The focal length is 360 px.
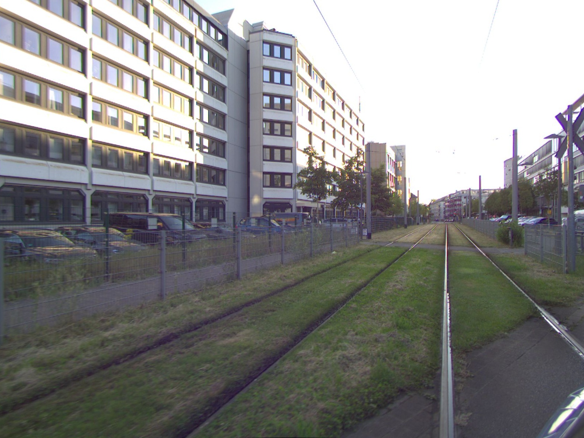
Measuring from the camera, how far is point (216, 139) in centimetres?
4118

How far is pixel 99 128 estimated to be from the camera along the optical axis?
26.9 metres

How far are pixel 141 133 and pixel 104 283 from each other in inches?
1025

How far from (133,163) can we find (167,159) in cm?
414

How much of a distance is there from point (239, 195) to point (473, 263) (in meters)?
36.6

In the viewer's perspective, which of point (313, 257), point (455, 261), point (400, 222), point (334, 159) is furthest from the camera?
point (334, 159)

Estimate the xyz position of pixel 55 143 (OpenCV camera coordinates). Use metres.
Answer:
(-16.09, -4.95, 24.50)

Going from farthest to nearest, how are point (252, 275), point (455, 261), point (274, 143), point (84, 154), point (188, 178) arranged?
point (274, 143) > point (188, 178) > point (84, 154) > point (455, 261) > point (252, 275)

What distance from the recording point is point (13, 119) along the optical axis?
21.5 m

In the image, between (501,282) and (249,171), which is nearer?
(501,282)

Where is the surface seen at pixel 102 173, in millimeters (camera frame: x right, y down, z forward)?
(-14258, -3256, 27067)

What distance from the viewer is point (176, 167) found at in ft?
131

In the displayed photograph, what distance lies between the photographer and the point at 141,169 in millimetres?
31099

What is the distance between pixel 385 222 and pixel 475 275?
32.4 meters

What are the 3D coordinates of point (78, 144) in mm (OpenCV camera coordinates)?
(-15732, -5294, 26603)

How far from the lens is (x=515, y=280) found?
8765 mm

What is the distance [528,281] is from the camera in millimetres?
8165

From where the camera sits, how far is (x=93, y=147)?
2717 centimetres

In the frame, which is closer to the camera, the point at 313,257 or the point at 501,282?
the point at 501,282

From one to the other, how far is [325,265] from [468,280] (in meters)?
3.89

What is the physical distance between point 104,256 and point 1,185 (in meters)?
16.6

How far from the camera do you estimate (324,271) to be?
957 centimetres

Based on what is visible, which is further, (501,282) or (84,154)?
(84,154)
